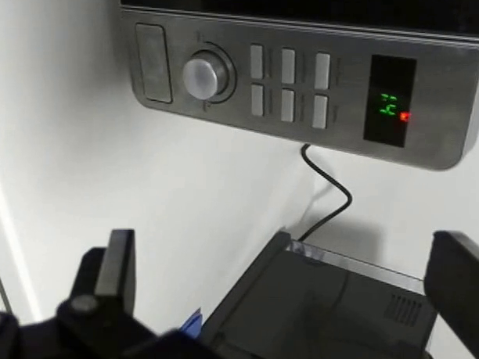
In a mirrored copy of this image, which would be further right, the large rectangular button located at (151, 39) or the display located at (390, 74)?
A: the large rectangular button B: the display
A
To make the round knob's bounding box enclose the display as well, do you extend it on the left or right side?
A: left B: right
B
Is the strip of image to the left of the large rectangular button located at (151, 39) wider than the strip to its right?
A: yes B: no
B
